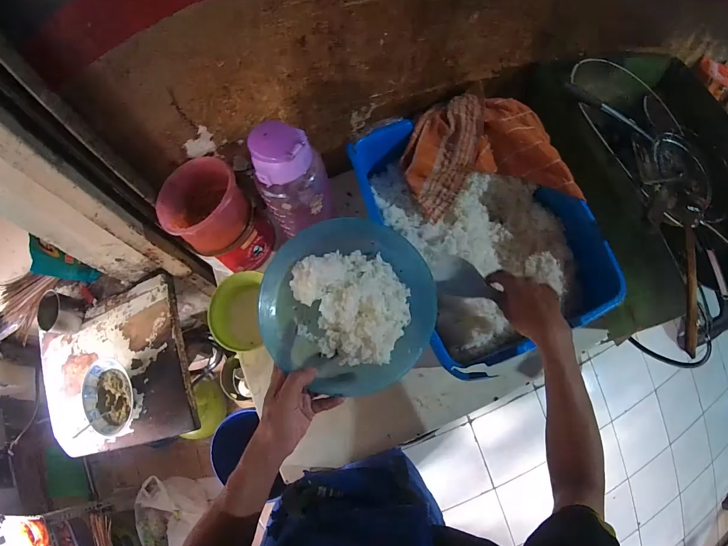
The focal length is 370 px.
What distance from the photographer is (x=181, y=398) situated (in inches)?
25.53

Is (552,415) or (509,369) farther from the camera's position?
(509,369)

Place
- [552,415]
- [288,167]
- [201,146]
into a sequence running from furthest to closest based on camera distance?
[201,146] → [288,167] → [552,415]

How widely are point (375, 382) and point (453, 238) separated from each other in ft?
0.994

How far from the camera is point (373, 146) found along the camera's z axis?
2.033 ft

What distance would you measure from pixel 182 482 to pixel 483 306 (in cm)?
139.2

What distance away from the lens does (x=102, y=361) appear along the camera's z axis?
654mm

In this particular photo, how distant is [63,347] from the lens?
2.393 ft

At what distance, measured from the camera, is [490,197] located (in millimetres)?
698

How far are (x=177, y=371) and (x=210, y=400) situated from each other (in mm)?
682

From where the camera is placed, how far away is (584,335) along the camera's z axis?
1326 millimetres

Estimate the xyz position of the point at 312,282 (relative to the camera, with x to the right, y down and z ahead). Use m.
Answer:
(-0.063, 0.011, 0.445)

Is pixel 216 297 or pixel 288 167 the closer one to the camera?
pixel 288 167

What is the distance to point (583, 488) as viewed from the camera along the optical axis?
0.306 meters

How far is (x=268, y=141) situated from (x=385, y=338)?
306mm

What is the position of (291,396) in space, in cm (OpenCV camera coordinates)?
(-8.5, 14.2, 40.5)

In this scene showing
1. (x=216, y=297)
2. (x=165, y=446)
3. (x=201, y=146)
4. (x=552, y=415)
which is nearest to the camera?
(x=552, y=415)

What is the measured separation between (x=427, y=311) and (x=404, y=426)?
10.41 inches

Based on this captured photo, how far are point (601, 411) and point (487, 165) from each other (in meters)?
1.226

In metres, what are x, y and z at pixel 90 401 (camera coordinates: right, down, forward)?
(-0.623, 0.273, 0.624)

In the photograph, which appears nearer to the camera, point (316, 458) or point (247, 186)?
point (316, 458)

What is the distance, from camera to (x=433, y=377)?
24.81 inches

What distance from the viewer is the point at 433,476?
3.865 ft
